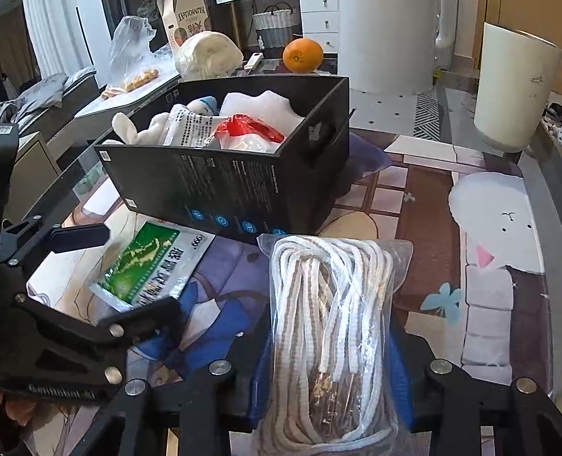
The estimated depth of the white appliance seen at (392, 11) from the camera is 26 centimeters.
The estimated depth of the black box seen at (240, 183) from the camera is 15 centimeters.
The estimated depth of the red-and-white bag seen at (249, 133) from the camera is 17 centimeters.
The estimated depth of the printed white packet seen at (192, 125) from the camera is 21 centimeters.
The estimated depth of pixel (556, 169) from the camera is 20 centimeters.
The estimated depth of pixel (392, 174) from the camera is 22 centimeters.
